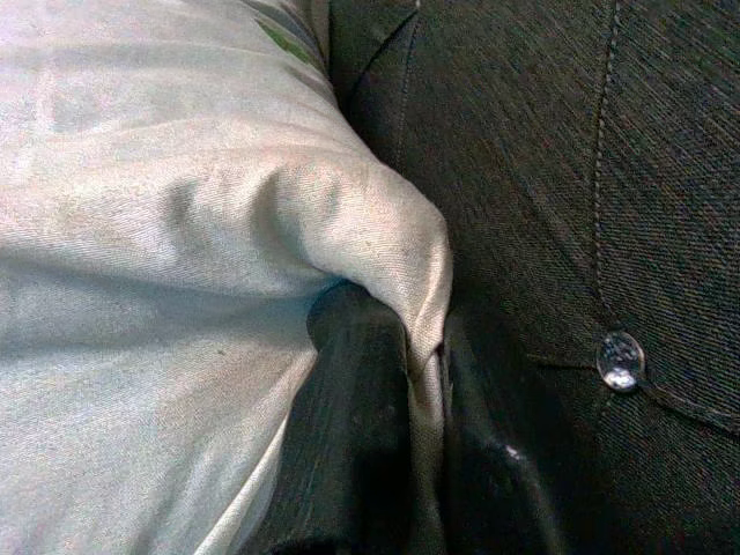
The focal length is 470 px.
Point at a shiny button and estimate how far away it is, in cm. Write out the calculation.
Location: (621, 359)
Edges: (620, 330), (620, 392)
Apparent span = 392 - 330 = 62 px
Actual span ~ 1.8 cm
Distance = focal length * actual span / apparent span = 470 * 1.8 / 62 = 13.6 cm
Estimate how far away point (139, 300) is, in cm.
9.2
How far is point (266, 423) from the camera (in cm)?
9.9
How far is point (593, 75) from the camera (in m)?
0.129
